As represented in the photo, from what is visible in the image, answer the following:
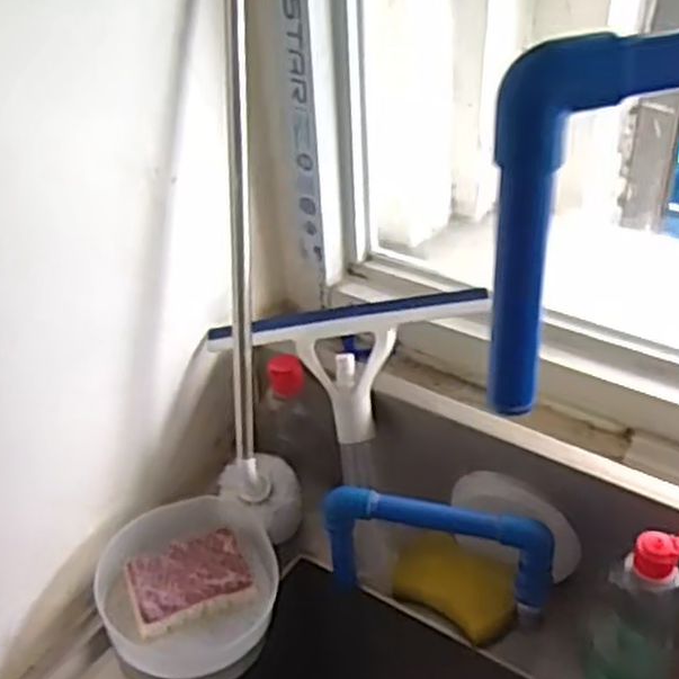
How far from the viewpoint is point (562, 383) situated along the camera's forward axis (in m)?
0.724

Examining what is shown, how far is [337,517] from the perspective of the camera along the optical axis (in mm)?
701

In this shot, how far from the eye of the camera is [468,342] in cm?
74.0

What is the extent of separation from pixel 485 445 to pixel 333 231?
24.6 centimetres

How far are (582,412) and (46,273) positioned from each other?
43.7 cm

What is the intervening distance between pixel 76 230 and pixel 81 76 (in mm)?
107

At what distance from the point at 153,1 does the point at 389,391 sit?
0.352m

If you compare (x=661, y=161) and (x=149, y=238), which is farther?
(x=661, y=161)

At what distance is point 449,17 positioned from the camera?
88.5 centimetres

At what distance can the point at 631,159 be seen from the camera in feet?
3.459

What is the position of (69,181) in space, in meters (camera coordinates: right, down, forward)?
(-0.190, -0.110, 0.602)

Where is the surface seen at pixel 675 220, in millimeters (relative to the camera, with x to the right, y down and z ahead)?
(680, -241, 1765)

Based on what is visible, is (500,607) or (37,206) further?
(500,607)

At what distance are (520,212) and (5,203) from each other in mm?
385

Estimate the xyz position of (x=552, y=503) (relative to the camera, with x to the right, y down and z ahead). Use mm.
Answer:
(170, 131, 689)

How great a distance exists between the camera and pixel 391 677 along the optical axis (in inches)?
37.80

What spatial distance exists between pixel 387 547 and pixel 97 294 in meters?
0.321

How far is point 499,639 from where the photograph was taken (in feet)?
2.318

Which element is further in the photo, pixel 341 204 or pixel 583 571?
pixel 341 204

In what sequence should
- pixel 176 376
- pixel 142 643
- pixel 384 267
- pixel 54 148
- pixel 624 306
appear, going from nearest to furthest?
pixel 54 148 < pixel 142 643 < pixel 176 376 < pixel 384 267 < pixel 624 306

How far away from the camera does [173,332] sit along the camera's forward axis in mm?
730

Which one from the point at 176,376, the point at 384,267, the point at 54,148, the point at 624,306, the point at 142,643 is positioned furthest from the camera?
the point at 624,306

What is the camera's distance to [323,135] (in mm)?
745
